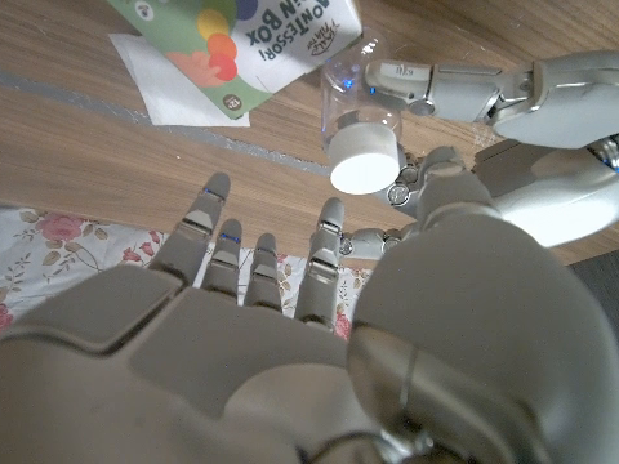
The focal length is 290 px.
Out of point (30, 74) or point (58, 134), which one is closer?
point (30, 74)

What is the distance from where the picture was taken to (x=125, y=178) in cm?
38.3

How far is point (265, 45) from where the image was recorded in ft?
0.50

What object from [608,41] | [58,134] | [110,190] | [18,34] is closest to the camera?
[18,34]

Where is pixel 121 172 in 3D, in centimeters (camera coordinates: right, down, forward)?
(-25.1, -7.3, 37.1)

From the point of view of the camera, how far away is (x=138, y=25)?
14.2 centimetres

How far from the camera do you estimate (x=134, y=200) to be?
427 mm

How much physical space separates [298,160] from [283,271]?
0.29m

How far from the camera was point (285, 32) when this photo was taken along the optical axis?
0.485 feet

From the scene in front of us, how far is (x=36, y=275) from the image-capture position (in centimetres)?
42.1

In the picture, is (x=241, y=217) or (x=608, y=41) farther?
(x=241, y=217)

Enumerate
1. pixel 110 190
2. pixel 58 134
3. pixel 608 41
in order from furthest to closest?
1. pixel 110 190
2. pixel 58 134
3. pixel 608 41

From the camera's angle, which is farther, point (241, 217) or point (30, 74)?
point (241, 217)

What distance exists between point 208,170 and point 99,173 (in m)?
0.14

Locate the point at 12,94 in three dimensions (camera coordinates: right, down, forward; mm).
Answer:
(-294, -125, 272)

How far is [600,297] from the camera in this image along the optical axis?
1.56m

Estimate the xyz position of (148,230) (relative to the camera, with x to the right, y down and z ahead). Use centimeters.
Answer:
(-29.1, -0.3, 50.3)

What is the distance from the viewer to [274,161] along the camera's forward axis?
1.215ft

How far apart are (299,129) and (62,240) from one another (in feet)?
1.42

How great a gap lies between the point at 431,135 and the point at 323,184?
0.15 m

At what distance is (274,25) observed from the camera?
14.5 centimetres

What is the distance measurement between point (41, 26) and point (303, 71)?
232 millimetres

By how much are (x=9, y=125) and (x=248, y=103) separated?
316 millimetres
